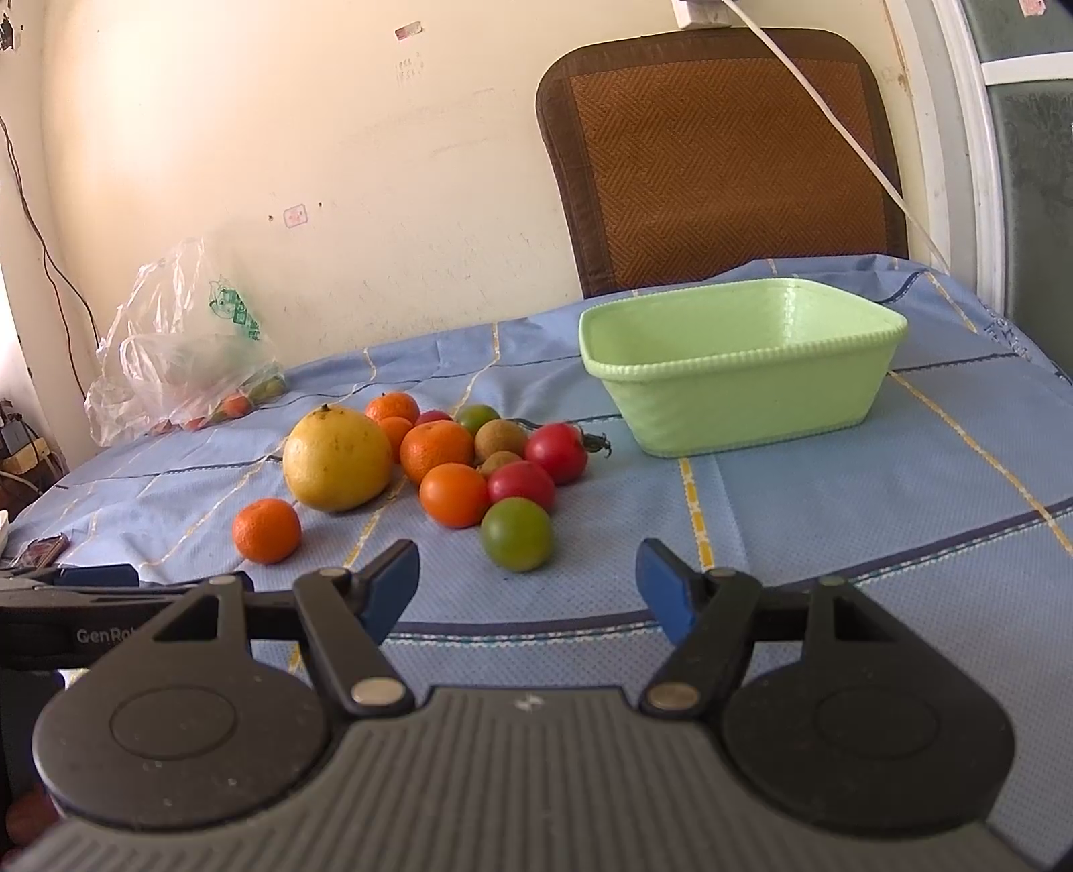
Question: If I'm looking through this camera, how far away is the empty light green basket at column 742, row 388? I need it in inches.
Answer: 8.1 in

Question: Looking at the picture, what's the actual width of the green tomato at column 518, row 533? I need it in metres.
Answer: 0.028 m

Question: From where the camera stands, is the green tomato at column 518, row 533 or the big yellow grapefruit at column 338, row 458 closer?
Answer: the green tomato

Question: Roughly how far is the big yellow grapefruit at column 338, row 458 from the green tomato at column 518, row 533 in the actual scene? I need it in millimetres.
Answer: 115 mm

